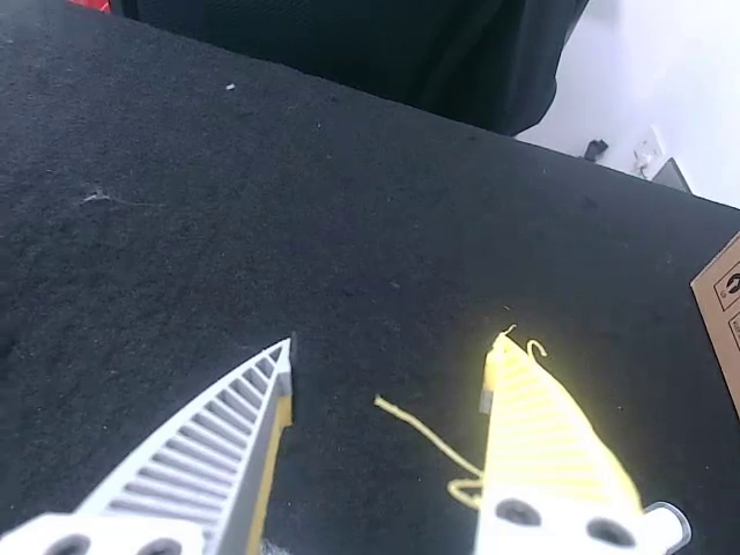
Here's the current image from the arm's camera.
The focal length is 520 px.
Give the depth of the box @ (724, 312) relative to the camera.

13.3 inches

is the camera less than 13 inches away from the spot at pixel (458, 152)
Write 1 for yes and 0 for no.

0

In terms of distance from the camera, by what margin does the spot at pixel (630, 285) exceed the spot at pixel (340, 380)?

4.4 inches

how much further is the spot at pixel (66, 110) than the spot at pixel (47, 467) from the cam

6.6 inches

